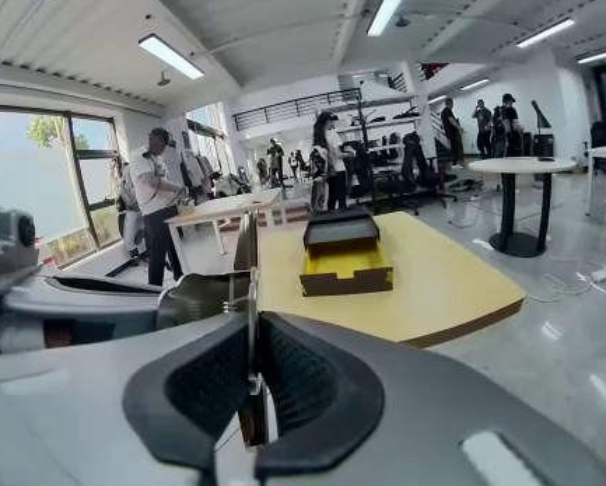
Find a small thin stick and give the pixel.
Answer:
(248,250)

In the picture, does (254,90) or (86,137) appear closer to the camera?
(86,137)

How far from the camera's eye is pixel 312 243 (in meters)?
0.944

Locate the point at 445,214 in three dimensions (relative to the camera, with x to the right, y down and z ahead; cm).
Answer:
(322.2, -53.0, 447.2)

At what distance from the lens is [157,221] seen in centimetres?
255.3

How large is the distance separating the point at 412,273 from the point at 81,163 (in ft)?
20.874

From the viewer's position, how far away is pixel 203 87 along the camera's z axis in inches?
199.48

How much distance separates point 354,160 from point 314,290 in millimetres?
4691

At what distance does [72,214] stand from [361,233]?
5762 millimetres

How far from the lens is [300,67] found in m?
5.145

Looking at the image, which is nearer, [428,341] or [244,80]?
[428,341]

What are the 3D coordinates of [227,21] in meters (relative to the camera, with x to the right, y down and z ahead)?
(-1.236, -4.131, 2.528)

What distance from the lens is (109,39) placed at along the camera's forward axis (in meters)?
1.668

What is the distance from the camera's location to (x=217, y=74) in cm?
454.5

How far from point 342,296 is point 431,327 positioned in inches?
11.30

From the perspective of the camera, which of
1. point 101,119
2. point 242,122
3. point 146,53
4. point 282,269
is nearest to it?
point 282,269

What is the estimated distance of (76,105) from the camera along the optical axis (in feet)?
8.077

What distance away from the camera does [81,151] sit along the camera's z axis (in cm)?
308.6
